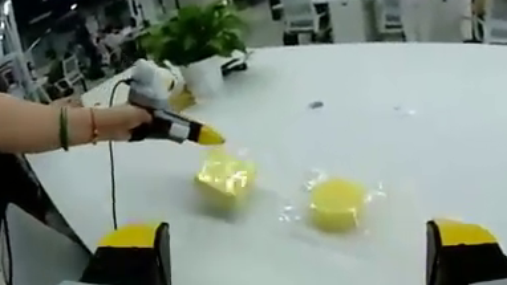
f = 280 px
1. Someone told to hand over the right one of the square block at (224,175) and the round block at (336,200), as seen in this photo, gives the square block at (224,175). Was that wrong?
yes
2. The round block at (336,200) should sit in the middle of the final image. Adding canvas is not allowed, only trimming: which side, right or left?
left
